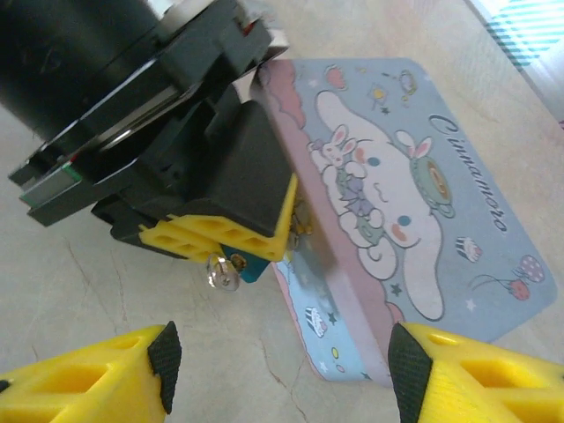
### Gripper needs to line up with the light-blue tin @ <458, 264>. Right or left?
Right

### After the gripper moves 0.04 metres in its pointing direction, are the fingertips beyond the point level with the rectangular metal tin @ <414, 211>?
No

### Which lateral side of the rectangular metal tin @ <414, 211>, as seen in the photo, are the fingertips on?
Left

